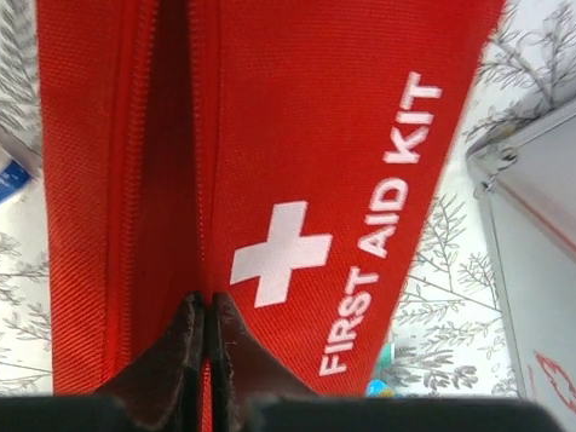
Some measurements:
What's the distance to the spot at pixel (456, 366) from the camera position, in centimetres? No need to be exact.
33 centimetres.
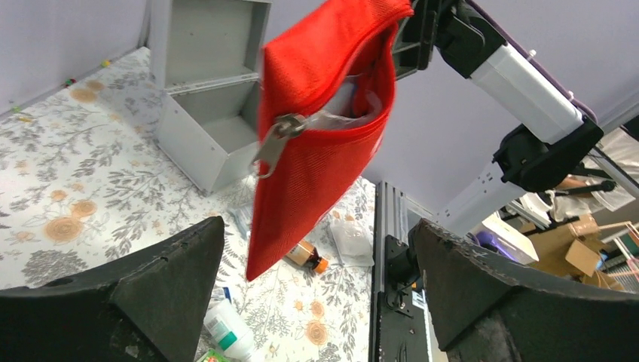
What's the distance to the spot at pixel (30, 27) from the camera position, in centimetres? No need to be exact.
48 centimetres.
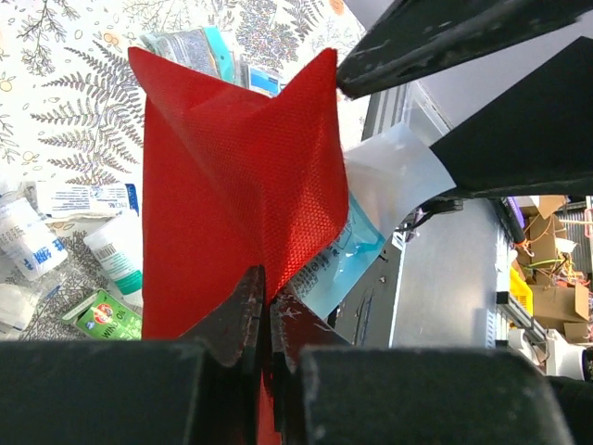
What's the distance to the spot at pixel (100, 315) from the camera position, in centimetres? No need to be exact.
29 centimetres.
